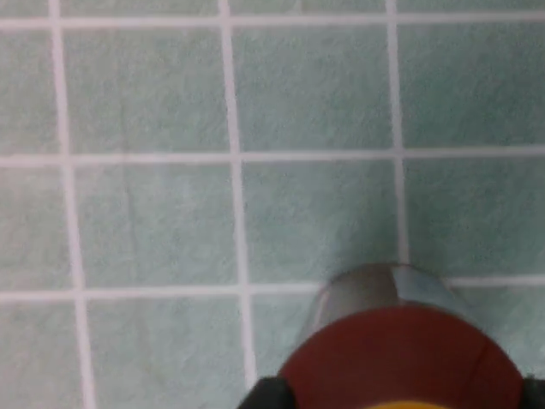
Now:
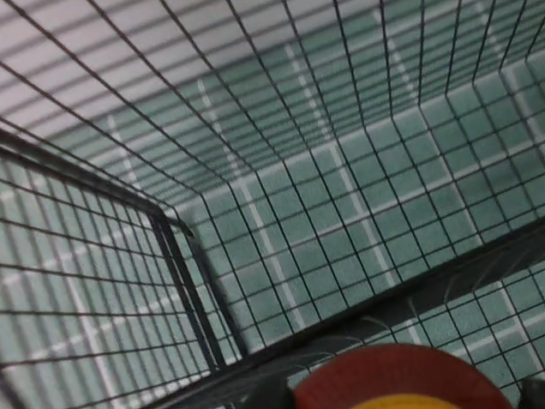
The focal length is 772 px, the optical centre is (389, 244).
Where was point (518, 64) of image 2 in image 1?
out of view
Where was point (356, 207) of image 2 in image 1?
out of view
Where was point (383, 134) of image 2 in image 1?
out of view
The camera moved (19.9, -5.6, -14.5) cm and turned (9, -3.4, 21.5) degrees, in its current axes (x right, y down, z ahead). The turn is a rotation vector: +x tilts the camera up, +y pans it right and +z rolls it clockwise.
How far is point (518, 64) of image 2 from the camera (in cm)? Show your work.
Match in image 1: out of view, so can't triangulate
Depth by eye ≈ 38.5 cm
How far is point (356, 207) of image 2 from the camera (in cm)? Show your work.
Match in image 1: out of view, so can't triangulate
Depth by eye ≈ 37.7 cm
